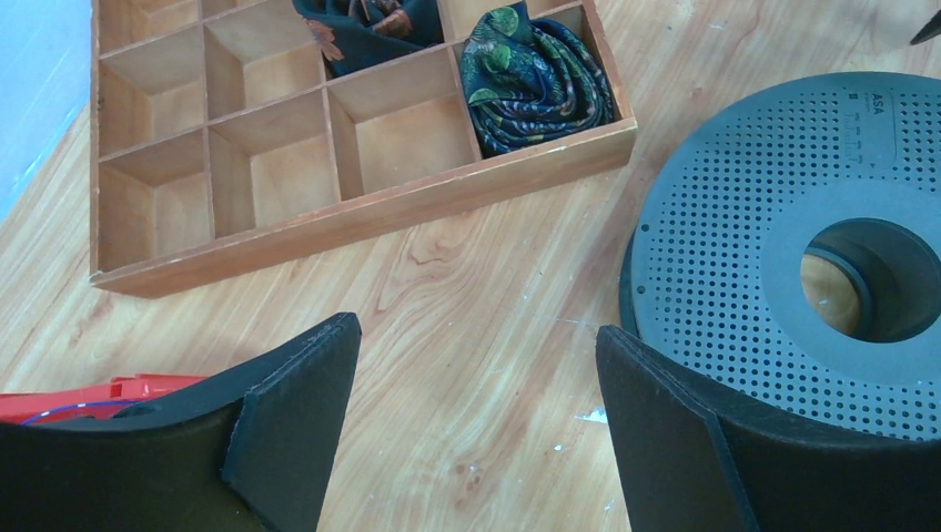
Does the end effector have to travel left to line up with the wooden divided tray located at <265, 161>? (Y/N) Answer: Y
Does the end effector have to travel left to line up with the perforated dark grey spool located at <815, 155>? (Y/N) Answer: N
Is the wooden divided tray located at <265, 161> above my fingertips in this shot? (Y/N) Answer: Y
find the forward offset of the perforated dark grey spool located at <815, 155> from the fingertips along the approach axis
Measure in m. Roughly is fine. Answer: 0.10 m
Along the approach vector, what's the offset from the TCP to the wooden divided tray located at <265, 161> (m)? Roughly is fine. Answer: 0.20 m
